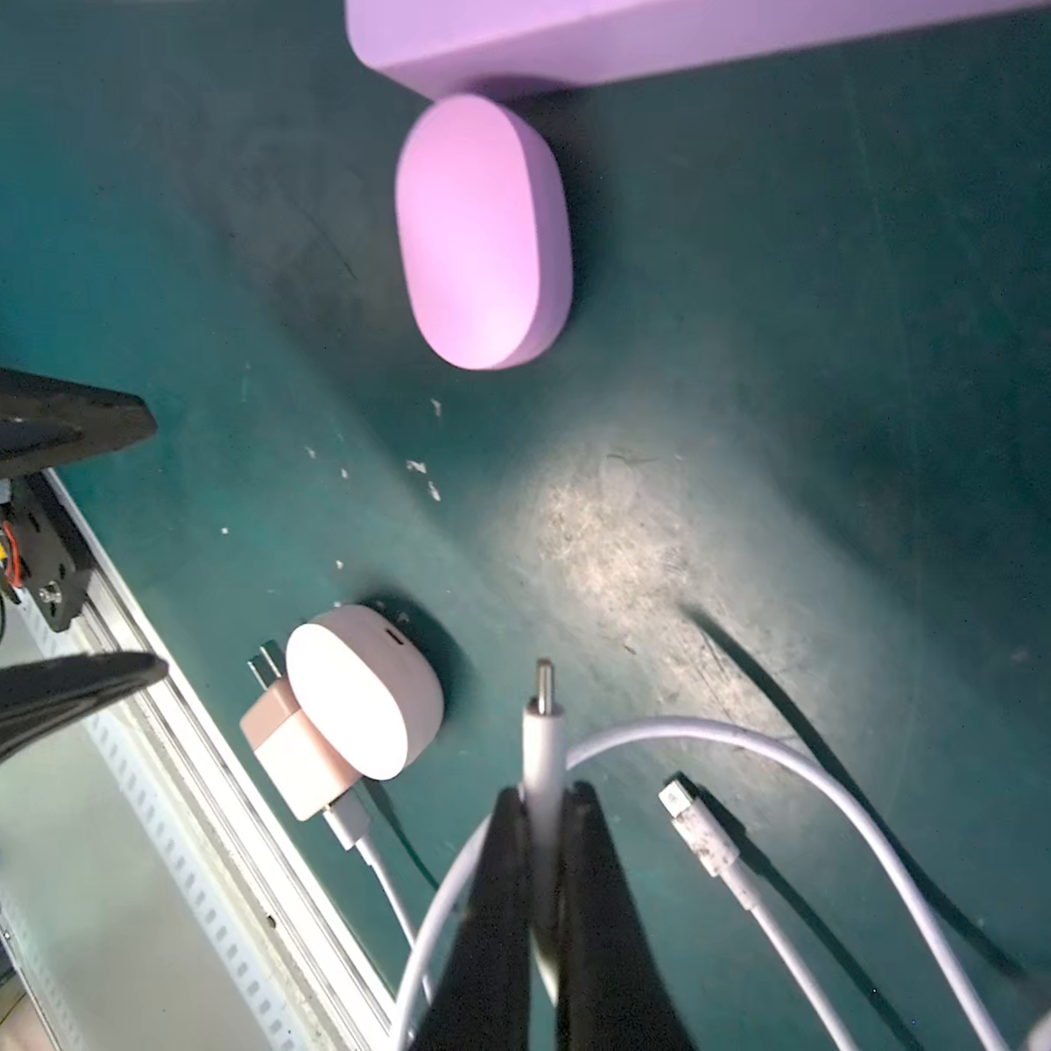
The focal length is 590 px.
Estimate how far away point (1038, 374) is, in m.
0.114
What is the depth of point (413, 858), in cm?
24.0
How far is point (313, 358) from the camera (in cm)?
21.4
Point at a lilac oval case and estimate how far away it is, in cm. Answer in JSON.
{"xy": [477, 187], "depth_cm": 14.1}
